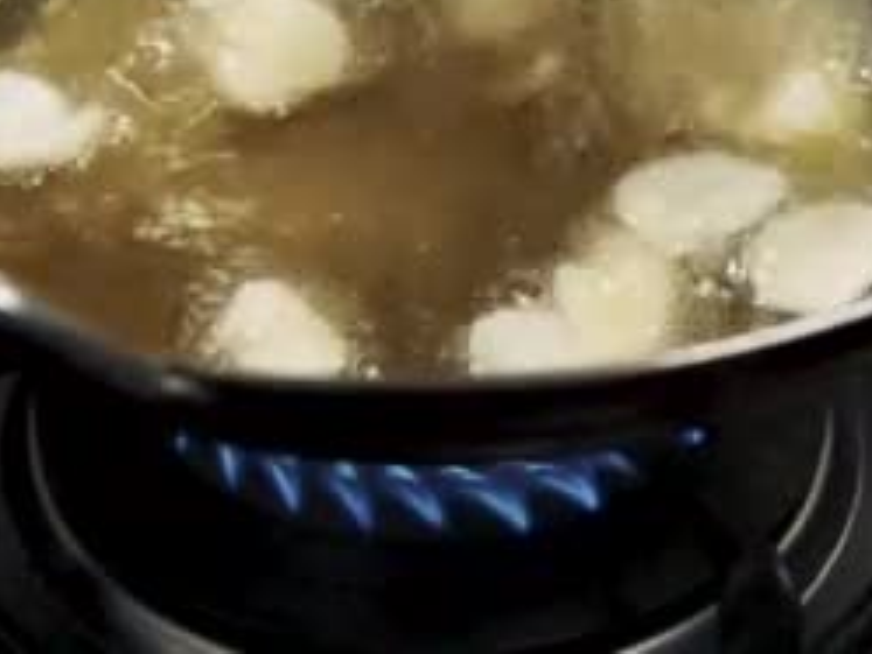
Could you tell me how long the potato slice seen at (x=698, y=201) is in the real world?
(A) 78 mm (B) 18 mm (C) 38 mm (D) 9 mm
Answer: C
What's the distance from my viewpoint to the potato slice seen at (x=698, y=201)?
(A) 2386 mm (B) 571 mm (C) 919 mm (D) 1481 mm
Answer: C
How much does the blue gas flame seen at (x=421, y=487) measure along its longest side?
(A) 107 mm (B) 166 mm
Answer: A
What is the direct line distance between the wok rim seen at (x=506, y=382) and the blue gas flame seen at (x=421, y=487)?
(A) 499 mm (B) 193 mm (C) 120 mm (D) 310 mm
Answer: C
